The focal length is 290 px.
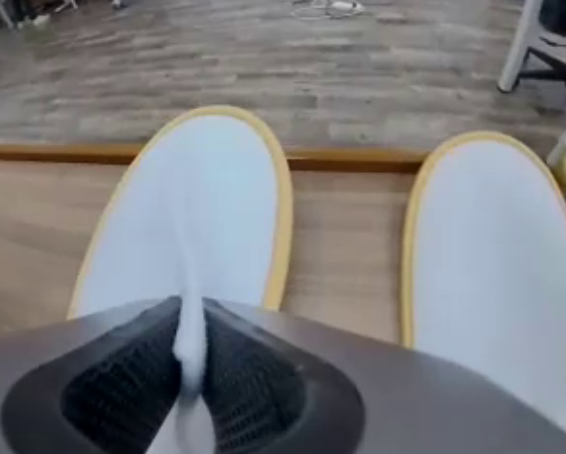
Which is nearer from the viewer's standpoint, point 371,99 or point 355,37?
point 371,99

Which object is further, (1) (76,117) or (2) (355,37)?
(2) (355,37)

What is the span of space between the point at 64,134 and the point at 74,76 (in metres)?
0.727

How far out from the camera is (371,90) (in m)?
1.308

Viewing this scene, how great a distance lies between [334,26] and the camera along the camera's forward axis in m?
1.650

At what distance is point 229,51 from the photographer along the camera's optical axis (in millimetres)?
1544

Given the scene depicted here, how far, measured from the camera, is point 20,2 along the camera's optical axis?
2.159 m

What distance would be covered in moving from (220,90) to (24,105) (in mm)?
1496

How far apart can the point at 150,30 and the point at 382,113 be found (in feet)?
6.283

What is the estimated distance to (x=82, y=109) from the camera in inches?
52.23

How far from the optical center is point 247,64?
4.790ft

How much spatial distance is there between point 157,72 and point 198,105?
0.502 metres

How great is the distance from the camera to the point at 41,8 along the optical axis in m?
2.716

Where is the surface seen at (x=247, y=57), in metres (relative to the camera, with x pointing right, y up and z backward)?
(-0.166, 0.966, -1.505)

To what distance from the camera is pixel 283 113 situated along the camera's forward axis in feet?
4.078

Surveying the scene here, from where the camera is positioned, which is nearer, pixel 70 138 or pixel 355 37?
pixel 70 138

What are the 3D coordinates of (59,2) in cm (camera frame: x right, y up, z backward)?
(-324.7, 334.2, -271.4)

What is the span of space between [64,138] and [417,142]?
1.678 m

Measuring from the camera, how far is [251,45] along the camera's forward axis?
5.150ft

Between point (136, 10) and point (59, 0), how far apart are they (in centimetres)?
240.1

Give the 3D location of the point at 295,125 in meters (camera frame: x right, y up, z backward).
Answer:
(0.065, 0.420, -1.207)
